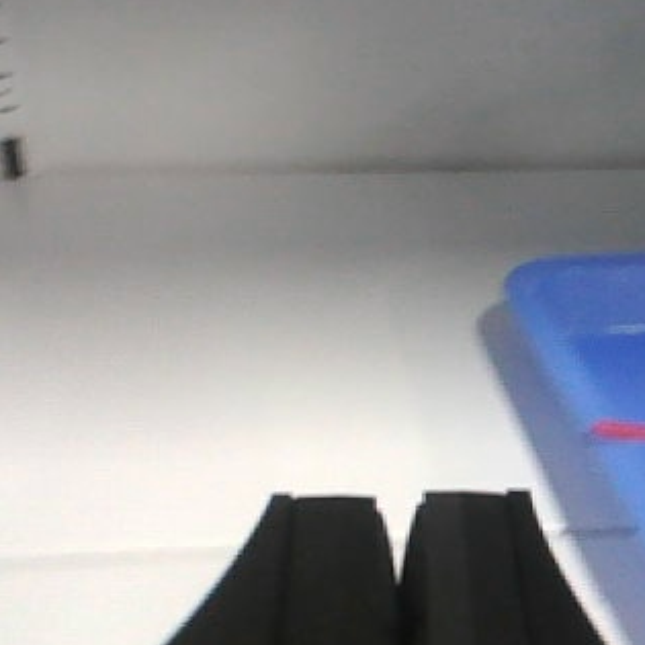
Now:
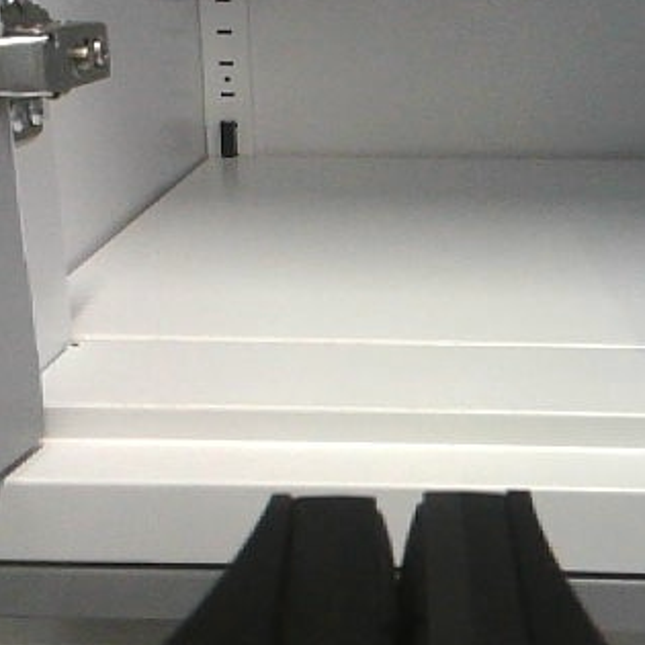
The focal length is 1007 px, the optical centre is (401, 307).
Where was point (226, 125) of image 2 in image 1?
[6, 144]
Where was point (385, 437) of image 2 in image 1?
out of view
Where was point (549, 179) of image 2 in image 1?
[368, 207]
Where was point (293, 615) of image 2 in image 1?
on the gripper
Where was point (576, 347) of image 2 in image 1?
hidden
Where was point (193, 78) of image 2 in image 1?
out of view
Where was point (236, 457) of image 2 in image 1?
out of view
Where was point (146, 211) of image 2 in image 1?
out of view
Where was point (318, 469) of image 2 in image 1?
out of view
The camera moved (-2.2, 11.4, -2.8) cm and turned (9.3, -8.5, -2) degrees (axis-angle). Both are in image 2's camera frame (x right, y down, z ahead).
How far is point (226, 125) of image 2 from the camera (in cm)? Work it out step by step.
In image 1: (6, 144)
Lens distortion: small
Corrected for the turn = (6, 144) rotated by (-9.3, 8.5, 2) degrees = (177, 302)
Shift in y = 302 - 125 = 177 px
Pixels from centre = 302 - 307 = -5 px
Depth = (focal length * move down - pixels from centre * move ahead) / shift = (1007 * 11.4 - (-5) * (-2.8)) / 177 = (11479.8 - 14) / 177 = 11465.8 / 177 = 64.8 cm
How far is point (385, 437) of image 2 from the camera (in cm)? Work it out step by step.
In image 1: out of view, so can't triangulate
Depth ~ 27.7 cm
